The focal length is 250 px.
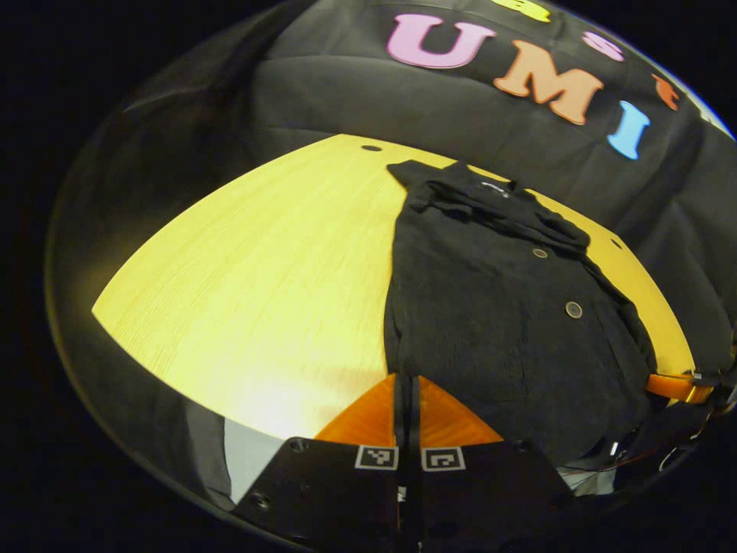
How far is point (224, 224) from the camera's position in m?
0.238

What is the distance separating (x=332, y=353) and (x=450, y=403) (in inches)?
3.26

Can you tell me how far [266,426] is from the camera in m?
0.107

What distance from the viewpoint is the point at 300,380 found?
0.134m

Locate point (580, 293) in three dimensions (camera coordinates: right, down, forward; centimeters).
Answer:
(27.0, 2.4, 22.6)

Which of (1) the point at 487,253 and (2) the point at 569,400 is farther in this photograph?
(1) the point at 487,253

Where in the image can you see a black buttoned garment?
(503, 307)

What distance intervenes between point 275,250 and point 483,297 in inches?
7.79

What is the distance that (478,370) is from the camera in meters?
0.146

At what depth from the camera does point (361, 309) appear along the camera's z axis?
0.181m

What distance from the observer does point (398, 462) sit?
0.058m

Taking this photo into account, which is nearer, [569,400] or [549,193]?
[569,400]

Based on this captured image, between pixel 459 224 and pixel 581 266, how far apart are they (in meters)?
0.227

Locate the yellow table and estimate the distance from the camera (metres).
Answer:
[250,291], 0.178 metres

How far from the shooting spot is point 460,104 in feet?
1.667

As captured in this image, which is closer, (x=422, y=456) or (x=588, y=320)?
(x=422, y=456)

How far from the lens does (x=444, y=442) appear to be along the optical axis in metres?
0.069

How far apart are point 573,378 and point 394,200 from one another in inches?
12.74

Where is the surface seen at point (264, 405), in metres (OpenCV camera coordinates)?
(-0.066, 0.085, 0.117)
